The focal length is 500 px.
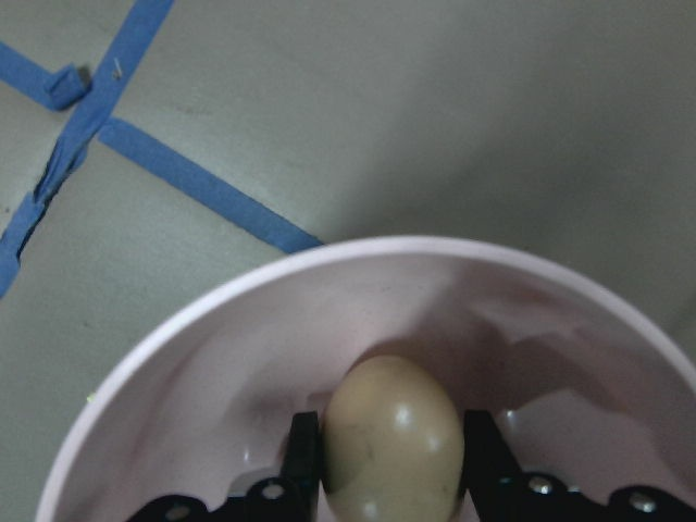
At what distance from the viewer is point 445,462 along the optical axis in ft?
0.43

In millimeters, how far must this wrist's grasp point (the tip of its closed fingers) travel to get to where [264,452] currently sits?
41

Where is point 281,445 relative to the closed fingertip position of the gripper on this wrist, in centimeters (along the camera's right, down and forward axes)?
(-3.5, 0.2, 0.3)

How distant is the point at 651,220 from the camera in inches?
6.74

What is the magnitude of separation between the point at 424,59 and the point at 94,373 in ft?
0.49

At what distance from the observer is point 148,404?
0.12m

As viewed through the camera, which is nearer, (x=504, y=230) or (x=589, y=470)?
(x=589, y=470)

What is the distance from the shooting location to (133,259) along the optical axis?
0.531ft

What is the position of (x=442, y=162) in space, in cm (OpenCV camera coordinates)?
(2.9, -3.2, 16.5)

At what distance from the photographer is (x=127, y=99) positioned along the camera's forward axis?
15.7cm

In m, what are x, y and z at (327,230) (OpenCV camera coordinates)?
(-0.008, -0.010, 0.165)

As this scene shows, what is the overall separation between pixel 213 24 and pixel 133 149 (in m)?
0.05

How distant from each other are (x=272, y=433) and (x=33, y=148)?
11.7 cm

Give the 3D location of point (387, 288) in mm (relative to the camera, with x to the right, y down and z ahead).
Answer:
(10, 8, 141)

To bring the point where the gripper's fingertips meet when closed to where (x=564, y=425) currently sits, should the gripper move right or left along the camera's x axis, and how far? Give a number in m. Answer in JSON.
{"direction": "right", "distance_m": 0.049}

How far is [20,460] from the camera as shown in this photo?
167mm

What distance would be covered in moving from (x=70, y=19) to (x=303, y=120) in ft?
0.25

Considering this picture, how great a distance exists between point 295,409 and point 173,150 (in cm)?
9.1

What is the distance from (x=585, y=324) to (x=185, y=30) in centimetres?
14.1

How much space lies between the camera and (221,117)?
0.16 m

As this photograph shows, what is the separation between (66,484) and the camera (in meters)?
0.10

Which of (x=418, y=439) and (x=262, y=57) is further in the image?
(x=262, y=57)

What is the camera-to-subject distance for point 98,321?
164mm
